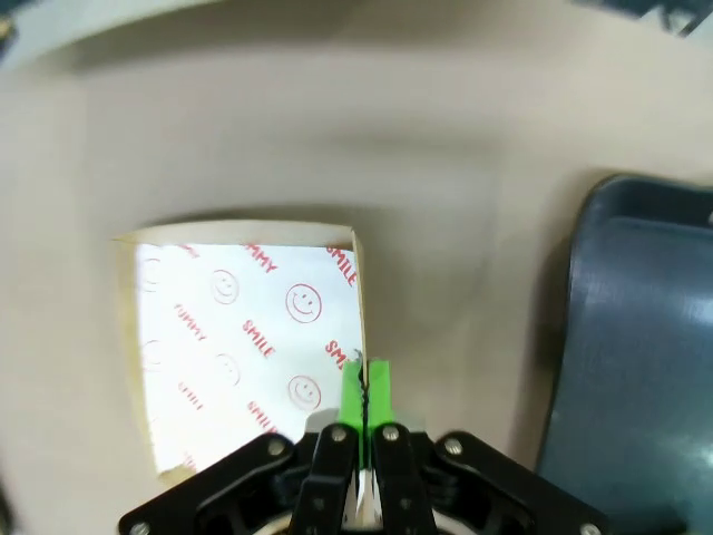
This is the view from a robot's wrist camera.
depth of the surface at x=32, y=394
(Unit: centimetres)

23.2 centimetres from the camera.

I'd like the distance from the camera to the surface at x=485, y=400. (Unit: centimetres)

Around 19.6 centimetres.

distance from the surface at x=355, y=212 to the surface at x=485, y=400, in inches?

Approximately 4.6 inches.

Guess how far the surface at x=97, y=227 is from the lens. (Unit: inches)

7.9 inches.

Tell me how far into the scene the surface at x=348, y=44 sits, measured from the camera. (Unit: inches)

Depth: 6.8 inches.

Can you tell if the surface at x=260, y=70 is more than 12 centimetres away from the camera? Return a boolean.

true

